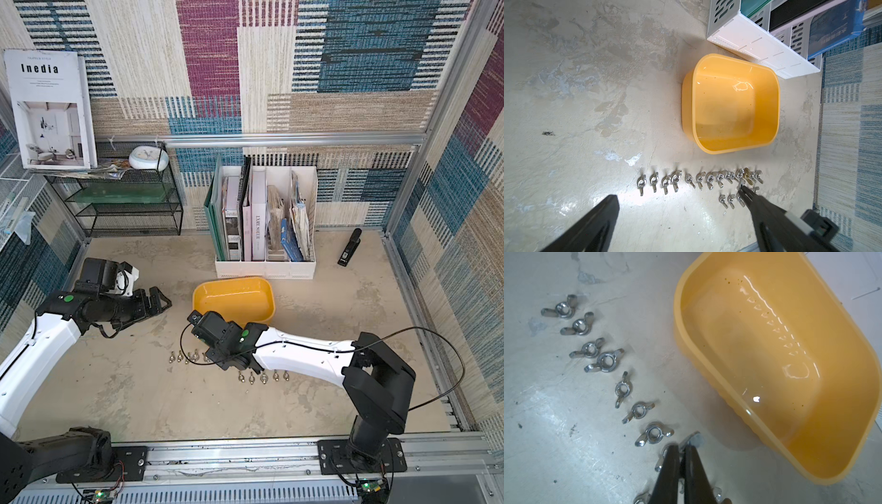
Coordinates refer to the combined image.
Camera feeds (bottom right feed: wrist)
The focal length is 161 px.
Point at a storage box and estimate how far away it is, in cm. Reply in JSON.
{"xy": [702, 362], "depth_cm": 13.9}
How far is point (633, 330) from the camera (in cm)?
19.3
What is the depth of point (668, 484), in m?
0.066
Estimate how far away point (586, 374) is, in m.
0.175
